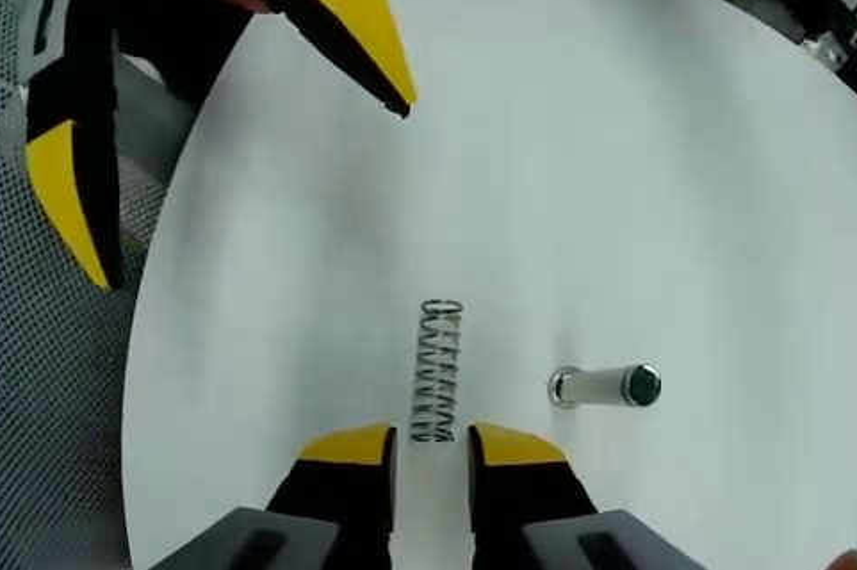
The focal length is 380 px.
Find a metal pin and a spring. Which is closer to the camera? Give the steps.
Metal pin: pixel (636, 385), depth ≈ 7.8 cm
Spring: pixel (437, 342), depth ≈ 13.7 cm
Depths: 7.8 < 13.7
Closer: metal pin
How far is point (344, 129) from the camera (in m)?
0.17
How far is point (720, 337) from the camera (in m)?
0.14
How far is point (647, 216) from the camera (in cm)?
15.5
